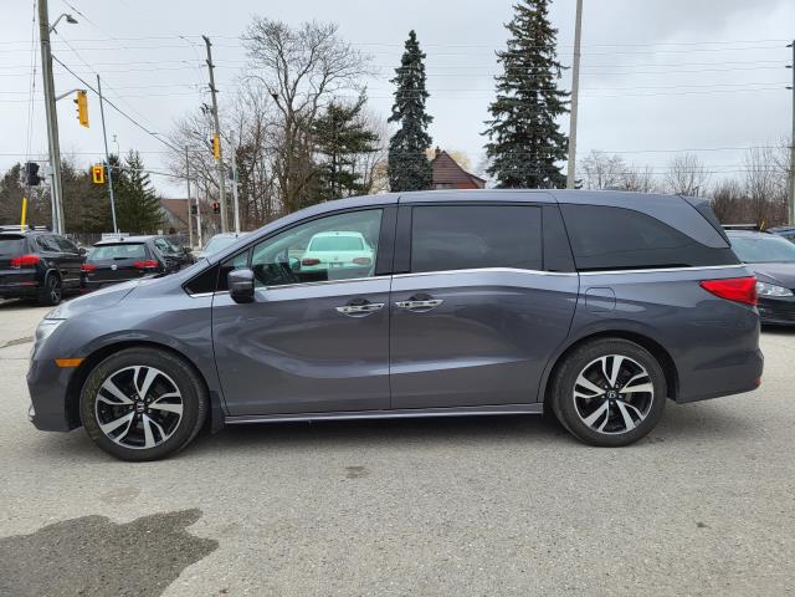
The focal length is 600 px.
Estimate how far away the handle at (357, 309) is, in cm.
370.8
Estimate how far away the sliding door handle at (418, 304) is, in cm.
370.2
